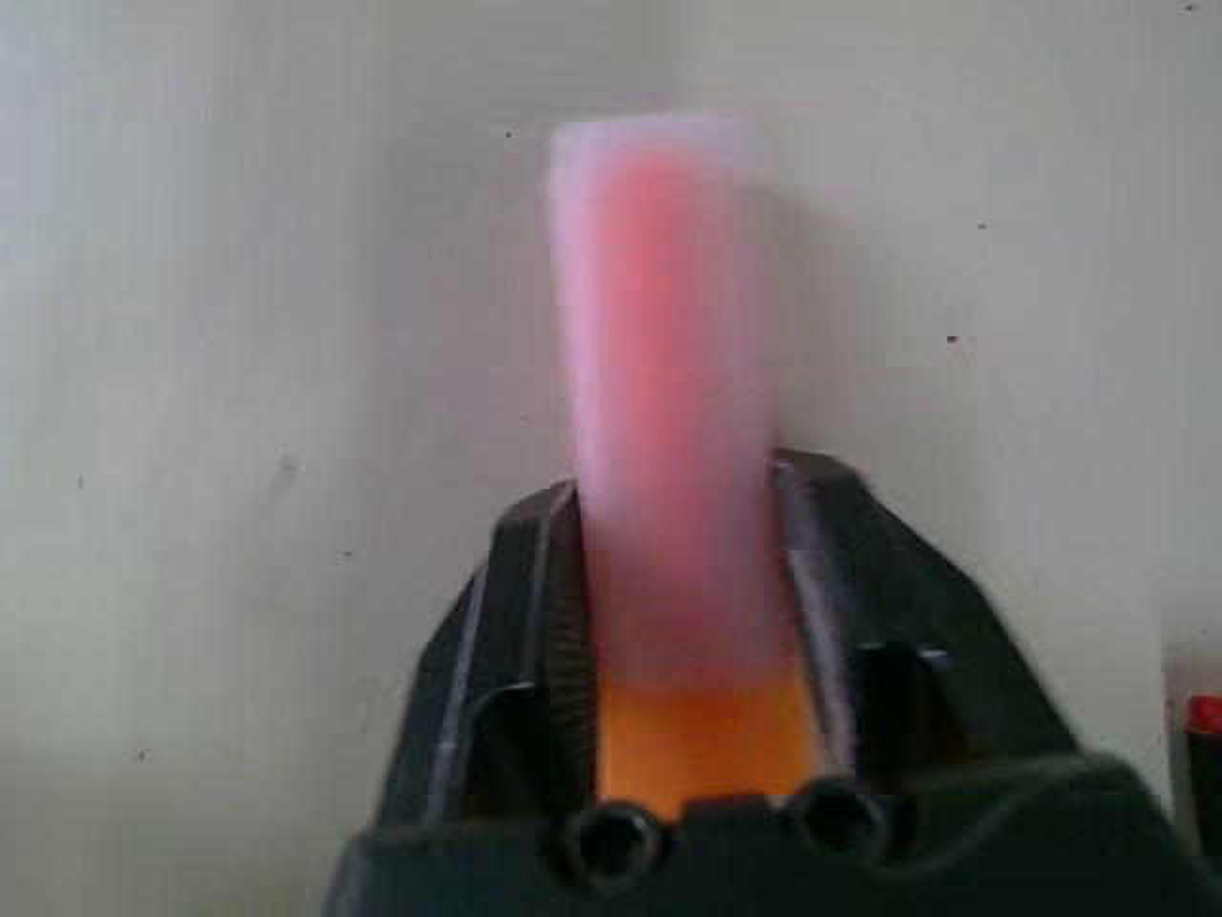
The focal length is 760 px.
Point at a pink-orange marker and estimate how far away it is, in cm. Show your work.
Position in the image: (707, 711)
Edge pixels: (580, 473), (770, 457)
Apparent size = sqrt((770 - 580)^2 + (473 - 457)^2) = 191 px
Physical size ≈ 2.4 cm
Depth = focal length * physical size / apparent size = 760 * 2.4 / 191 = 9.5 cm
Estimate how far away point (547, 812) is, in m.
0.069
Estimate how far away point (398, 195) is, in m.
0.109
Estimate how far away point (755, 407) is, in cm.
9.3
